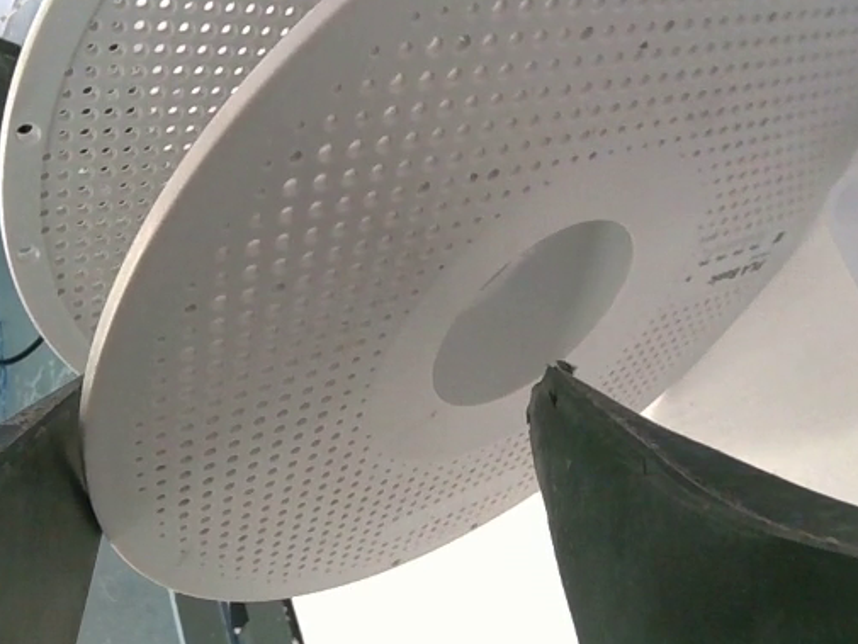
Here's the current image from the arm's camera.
**Question:** Euclidean distance, fingertips → the white perforated spool seen at (515, 165)? Use cm. Digits only.
**Answer:** 6.0

